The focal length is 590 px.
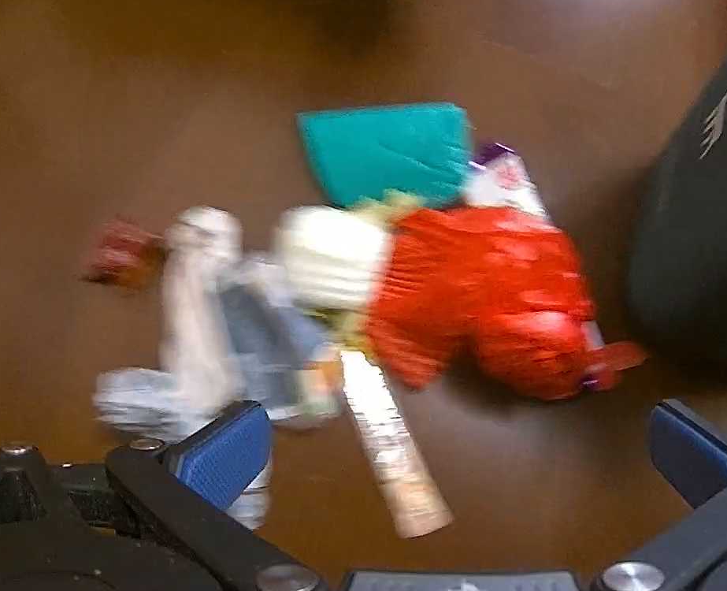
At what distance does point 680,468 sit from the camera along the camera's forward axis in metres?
0.108

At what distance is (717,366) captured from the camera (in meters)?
0.417

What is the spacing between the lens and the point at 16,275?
42.0cm

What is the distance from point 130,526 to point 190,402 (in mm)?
307

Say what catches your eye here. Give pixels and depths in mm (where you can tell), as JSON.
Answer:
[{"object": "red net bag", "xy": [491, 300]}, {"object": "white wad", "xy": [334, 261], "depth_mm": 404}, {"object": "teal paper", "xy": [389, 150], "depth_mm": 430}, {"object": "small dark red wrapper", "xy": [117, 253], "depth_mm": 415}, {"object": "long snack stick wrapper", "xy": [393, 450], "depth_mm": 405}]

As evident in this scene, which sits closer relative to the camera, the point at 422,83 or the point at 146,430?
the point at 146,430

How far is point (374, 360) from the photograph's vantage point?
0.418 m

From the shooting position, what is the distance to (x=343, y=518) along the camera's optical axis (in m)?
0.389

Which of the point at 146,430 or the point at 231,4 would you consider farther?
the point at 231,4

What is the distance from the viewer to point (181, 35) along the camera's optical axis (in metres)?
0.487

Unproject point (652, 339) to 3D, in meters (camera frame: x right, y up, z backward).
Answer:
(0.229, -0.037, -0.426)

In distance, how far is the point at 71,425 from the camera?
39.1cm

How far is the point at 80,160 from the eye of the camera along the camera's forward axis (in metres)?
0.449

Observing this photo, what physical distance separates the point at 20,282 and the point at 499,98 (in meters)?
0.437

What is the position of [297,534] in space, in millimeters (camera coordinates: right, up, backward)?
(-51, -166, -385)

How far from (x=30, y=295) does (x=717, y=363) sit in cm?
56.2

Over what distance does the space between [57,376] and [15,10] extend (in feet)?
1.298

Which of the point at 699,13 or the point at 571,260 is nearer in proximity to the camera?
the point at 571,260
